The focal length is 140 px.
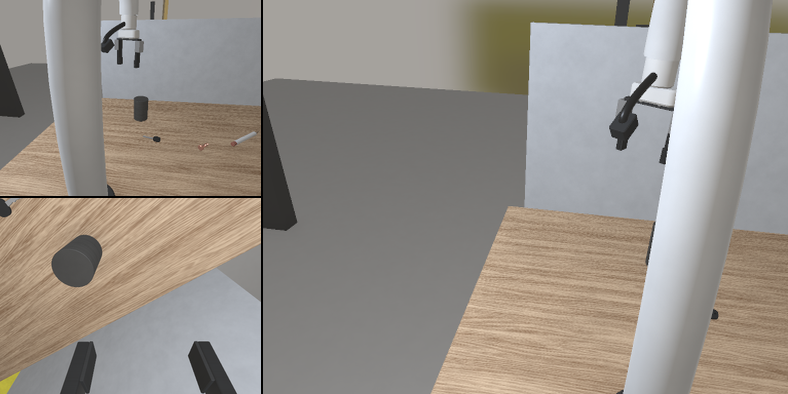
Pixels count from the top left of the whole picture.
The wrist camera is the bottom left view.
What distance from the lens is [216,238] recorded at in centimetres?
24.6

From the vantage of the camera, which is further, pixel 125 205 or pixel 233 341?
pixel 233 341

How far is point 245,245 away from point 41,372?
139.0 cm

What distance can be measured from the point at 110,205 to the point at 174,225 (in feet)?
0.353

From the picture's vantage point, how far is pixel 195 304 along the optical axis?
681 millimetres

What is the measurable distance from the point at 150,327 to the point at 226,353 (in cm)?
34.7

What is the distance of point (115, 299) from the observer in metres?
0.314

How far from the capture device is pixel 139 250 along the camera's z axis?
25.4 centimetres

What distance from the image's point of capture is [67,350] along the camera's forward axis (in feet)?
3.539

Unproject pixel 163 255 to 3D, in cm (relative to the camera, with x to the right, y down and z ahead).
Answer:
(6.1, -7.5, 26.1)

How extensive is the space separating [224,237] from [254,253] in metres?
1.044

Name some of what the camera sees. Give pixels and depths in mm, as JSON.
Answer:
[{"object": "cylinder", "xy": [77, 261], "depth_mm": 178}, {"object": "key", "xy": [5, 206], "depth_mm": 208}]

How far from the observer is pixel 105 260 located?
26.3cm

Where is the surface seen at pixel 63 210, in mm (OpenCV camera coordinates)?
(-103, -132, 216)

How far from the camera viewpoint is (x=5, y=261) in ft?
0.849

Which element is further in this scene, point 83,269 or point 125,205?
point 125,205

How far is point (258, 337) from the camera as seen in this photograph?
0.447 meters

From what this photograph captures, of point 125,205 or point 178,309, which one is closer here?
point 125,205
